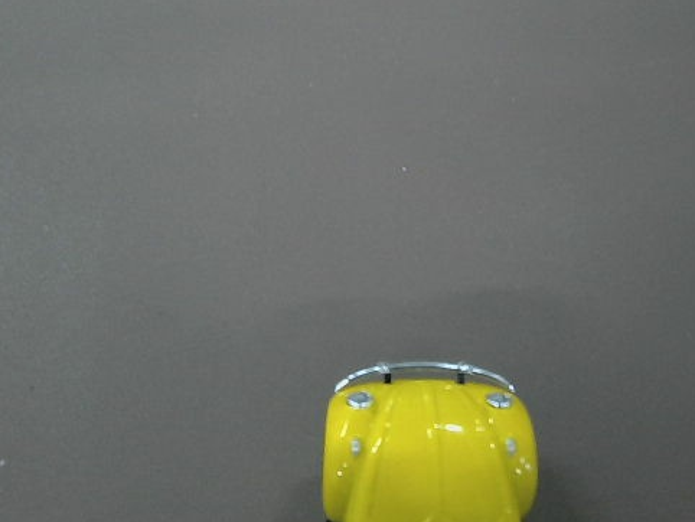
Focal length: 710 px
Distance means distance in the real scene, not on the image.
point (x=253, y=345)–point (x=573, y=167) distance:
11.9 centimetres
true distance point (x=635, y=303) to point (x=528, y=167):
5.8 centimetres
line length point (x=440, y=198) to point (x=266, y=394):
8.3 centimetres
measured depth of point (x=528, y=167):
23.3 centimetres
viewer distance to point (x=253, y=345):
21.6 centimetres
